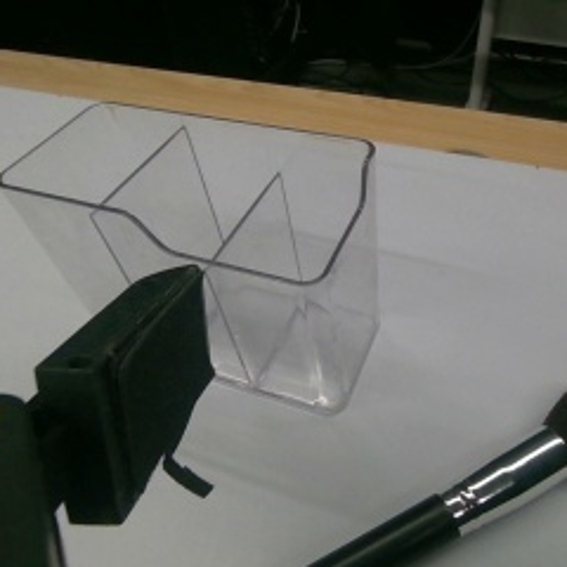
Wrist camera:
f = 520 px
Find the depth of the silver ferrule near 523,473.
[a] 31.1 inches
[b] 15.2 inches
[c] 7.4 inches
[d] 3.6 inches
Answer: c
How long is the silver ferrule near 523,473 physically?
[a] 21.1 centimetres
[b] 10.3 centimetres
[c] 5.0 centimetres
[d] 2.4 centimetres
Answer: c
